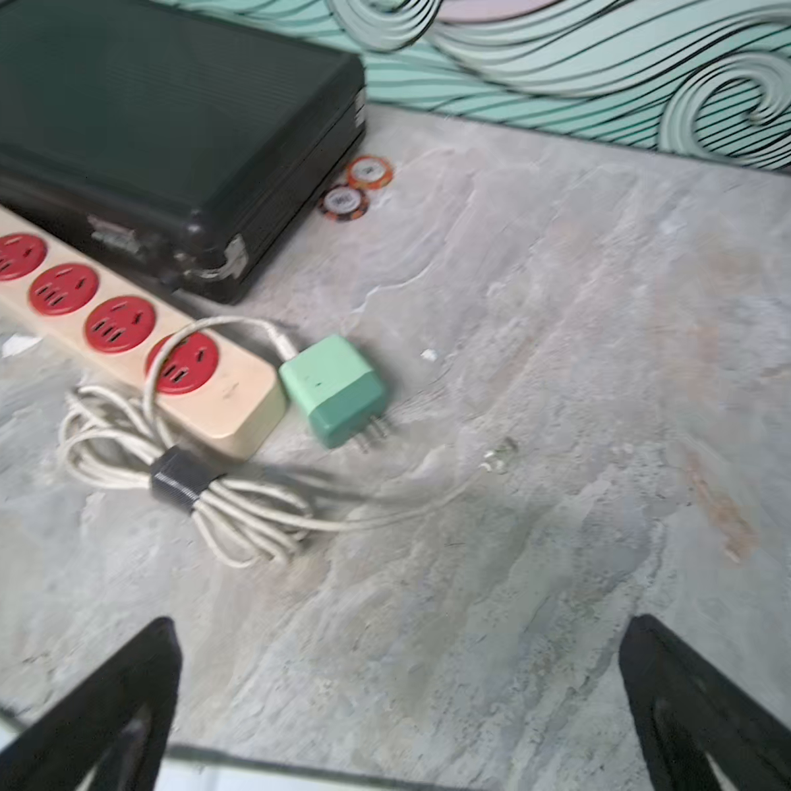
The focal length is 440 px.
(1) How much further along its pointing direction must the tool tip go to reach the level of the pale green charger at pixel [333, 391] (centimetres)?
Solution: 14.5cm.
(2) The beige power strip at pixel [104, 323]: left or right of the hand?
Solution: Left.
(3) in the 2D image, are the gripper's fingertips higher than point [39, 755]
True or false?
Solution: True.
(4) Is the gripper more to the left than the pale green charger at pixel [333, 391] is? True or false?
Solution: False.
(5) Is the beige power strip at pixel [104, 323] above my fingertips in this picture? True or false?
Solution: True.
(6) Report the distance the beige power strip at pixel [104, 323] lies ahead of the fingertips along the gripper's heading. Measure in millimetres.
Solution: 169mm.
